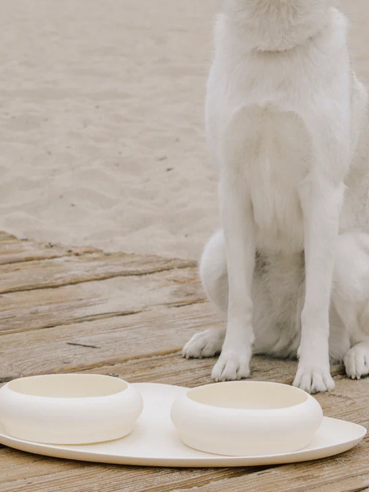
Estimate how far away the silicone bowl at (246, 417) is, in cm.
215.0
